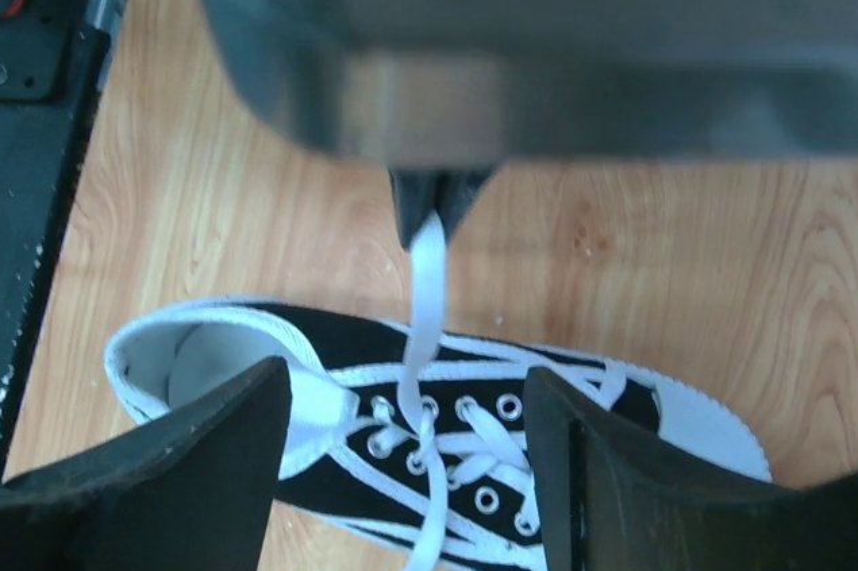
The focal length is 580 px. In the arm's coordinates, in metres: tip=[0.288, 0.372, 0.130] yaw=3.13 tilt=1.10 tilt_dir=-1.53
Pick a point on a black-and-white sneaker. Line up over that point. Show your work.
Black-and-white sneaker: pixel (356, 477)
Spot straight below the gripper: (428, 384)
Error right in the image ≈ -0.025 m
Error up in the image ≈ -0.030 m
Image right, in the arm's axes = (cos(yaw), sin(yaw)) = (cos(3.13), sin(3.13)) = (-1.000, 0.012)
Image up, in the arm's axes = (-sin(yaw), cos(yaw)) = (-0.012, -1.000)
Move = error right × image right + error up × image up = -0.025 × (-1.000, 0.012) + (-0.030) × (-0.012, -1.000) = (0.025, 0.030) m
Goal = tip + move = (0.288, 0.372) + (0.025, 0.030) = (0.313, 0.402) m
Distance to move = √(0.025² + 0.030²) = 0.039 m
Lined up to begin with (within 0.02 m)? 0.039 ≥ 0.02, so no
